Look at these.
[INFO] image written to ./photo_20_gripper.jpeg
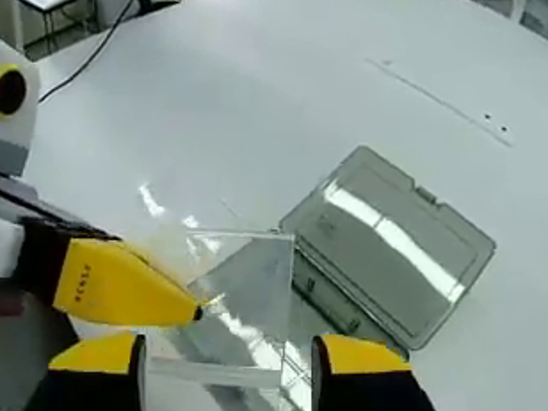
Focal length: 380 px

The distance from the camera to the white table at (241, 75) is 22 inches.
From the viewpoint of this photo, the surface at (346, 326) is 12 inches away.
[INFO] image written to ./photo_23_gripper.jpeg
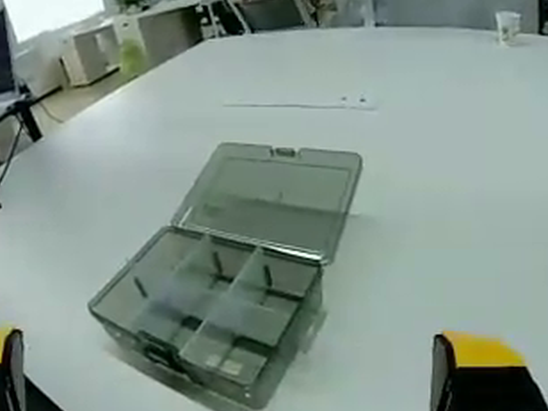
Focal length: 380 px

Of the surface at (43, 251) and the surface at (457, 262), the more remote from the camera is the surface at (43, 251).
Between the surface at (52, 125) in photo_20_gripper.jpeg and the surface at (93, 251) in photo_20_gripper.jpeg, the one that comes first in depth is the surface at (93, 251) in photo_20_gripper.jpeg.
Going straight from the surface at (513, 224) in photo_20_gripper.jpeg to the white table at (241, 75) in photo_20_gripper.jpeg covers 18 inches.
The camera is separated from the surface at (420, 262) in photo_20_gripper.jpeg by 12 inches.
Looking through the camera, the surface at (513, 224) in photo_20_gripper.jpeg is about 15 inches away.
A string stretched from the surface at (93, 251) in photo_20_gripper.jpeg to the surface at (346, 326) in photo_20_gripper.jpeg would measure 10 inches.
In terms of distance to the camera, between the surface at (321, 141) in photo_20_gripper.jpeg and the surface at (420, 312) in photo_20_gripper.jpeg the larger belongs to the surface at (321, 141) in photo_20_gripper.jpeg.
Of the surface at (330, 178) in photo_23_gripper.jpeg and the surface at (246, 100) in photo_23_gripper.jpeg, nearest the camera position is the surface at (330, 178) in photo_23_gripper.jpeg.
